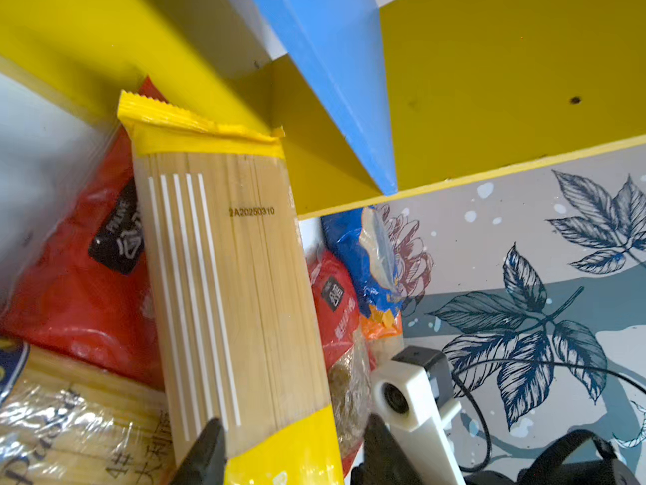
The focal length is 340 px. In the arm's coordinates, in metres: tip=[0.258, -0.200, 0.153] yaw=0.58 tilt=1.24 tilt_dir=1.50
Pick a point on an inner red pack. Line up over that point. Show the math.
Inner red pack: pixel (81, 305)
Spot straight below the gripper: (74, 418)
Gap right in the picture ≈ -0.005 m (measured parallel to the ground, though from here the point appears right of the landing spot)
Gap up in the picture ≈ 0.043 m
Picture right, in the arm's axes = (cos(yaw), sin(yaw)) = (cos(0.58), sin(0.58)) = (0.836, 0.548)
Picture up, in the arm's axes = (-sin(yaw), cos(yaw)) = (-0.548, 0.836)
Move = gap right × picture right + gap up × picture up = -0.005 × (0.836, 0.548) + 0.043 × (-0.548, 0.836) = (-0.028, 0.033) m
Target = tip + move = (0.258, -0.200) + (-0.028, 0.033) = (0.230, -0.167) m
Distance to move = √((-0.028)² + 0.033²) = 0.043 m
Lined up to begin with (within 0.02 m)? 0.043 ≥ 0.02, so no
